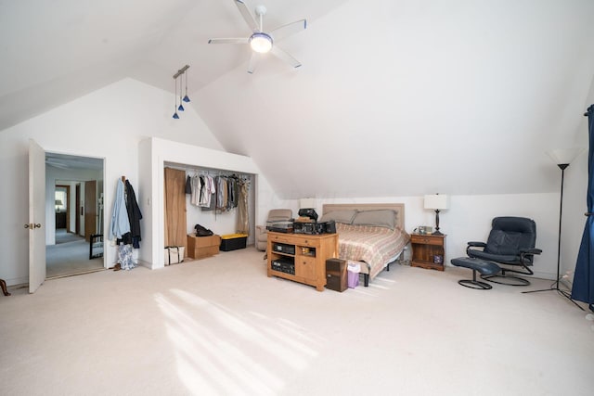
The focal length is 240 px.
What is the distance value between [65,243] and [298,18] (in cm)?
857

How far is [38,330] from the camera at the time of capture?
218cm

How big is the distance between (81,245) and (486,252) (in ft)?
30.8

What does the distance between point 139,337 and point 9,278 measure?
3020 mm

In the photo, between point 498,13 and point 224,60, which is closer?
point 498,13

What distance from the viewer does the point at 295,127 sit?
4500mm

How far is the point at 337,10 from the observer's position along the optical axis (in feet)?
9.05

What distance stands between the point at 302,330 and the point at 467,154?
3.54 meters

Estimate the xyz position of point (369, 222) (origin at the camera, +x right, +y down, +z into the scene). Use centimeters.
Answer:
(145, 48, 477)

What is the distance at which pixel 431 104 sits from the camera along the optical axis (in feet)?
10.7

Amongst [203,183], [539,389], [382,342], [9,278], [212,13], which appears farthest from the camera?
[203,183]

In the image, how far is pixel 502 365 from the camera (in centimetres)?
172

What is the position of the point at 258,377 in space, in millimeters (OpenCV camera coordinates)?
(-260, 1214, 1610)

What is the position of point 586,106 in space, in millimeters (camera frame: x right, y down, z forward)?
(3251, -1033, 2686)

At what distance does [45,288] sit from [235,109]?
13.3ft

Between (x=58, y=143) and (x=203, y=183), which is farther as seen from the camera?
(x=203, y=183)

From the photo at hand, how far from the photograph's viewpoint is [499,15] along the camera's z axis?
7.60 feet

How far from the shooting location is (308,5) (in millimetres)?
2668

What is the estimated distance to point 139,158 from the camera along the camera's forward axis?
4.58 meters

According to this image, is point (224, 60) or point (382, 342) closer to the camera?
point (382, 342)

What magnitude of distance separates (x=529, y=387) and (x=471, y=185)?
3.32 metres

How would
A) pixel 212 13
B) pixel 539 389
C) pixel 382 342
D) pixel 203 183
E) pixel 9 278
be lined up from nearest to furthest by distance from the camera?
pixel 539 389 → pixel 382 342 → pixel 212 13 → pixel 9 278 → pixel 203 183

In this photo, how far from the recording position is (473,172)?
154 inches
